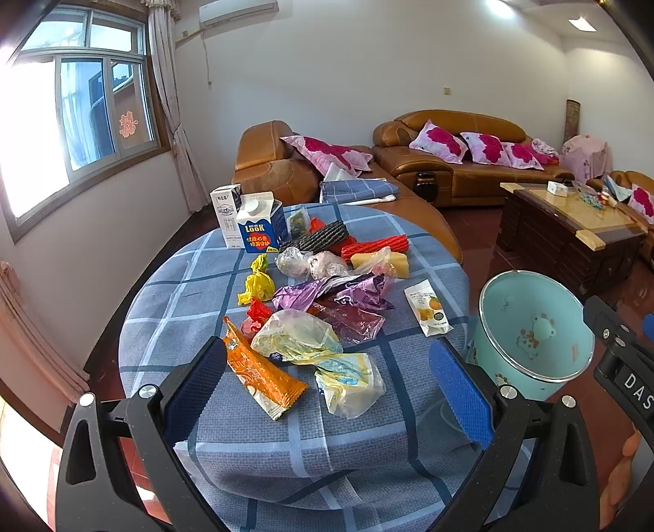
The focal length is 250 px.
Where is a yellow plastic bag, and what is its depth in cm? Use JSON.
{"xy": [260, 287], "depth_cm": 34.8}
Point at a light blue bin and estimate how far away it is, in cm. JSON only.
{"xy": [534, 342], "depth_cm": 37.2}
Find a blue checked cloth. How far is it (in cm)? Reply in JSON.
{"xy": [348, 191], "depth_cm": 124.8}
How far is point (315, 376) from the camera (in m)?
0.24
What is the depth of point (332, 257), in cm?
37.4
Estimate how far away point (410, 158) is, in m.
1.74
